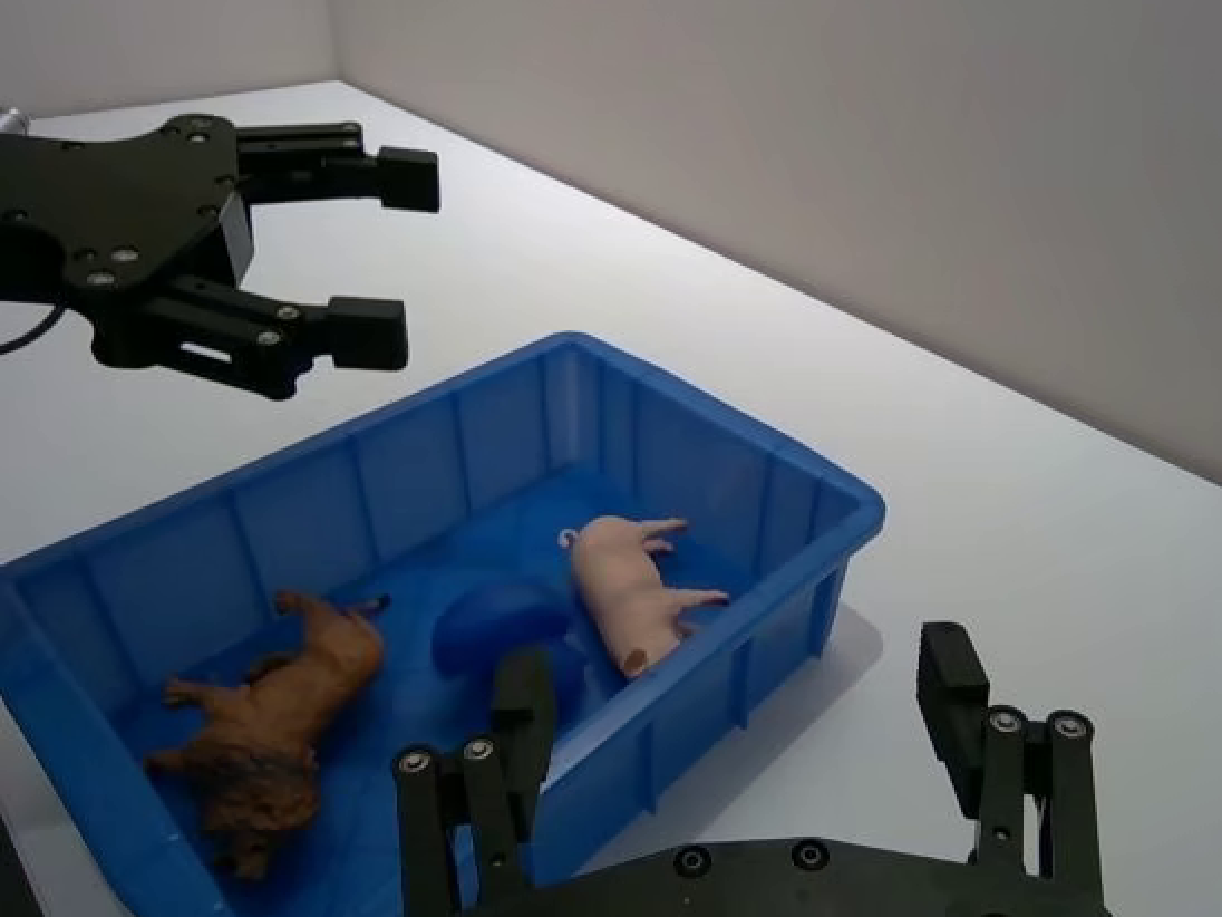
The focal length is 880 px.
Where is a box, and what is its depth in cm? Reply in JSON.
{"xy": [759, 471], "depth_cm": 35.2}
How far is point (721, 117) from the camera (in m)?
0.63
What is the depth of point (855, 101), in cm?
54.6
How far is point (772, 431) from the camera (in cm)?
35.3
